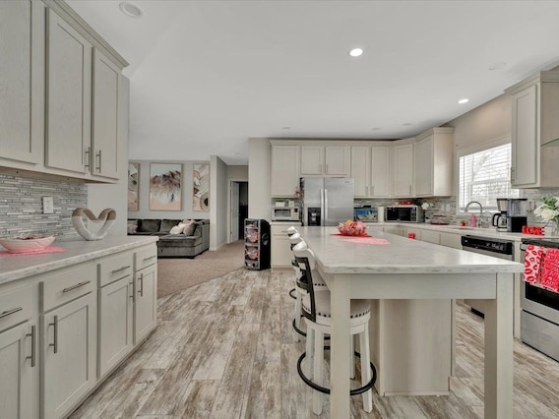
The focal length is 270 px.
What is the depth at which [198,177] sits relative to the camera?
7938mm

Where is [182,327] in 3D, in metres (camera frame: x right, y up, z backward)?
(-0.94, -1.15, -2.62)

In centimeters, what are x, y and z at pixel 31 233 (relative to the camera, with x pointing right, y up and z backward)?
(-166, -16, -181)

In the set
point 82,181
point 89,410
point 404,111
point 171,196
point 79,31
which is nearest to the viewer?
point 89,410

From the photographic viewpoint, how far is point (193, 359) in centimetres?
206

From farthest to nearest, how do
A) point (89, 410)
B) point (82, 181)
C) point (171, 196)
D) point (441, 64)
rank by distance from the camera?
point (171, 196) → point (441, 64) → point (82, 181) → point (89, 410)

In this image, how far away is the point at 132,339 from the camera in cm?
202

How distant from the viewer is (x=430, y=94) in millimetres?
3423

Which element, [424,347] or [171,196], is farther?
[171,196]

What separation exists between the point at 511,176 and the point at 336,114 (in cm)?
233

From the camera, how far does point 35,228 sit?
185 cm

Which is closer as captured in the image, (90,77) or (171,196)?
(90,77)

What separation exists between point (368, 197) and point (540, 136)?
9.30ft

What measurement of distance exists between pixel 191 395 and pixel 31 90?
2.00m

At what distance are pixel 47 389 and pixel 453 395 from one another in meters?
2.21

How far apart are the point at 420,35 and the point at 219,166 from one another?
6398 millimetres

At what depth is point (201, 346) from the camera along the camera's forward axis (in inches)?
88.7

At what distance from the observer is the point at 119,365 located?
193 cm

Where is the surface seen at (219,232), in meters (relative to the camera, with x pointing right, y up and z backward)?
(-1.77, -0.69, -7.98)

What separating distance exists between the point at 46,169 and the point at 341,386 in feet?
6.61

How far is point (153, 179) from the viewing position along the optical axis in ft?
26.0

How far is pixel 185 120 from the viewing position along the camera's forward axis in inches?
177
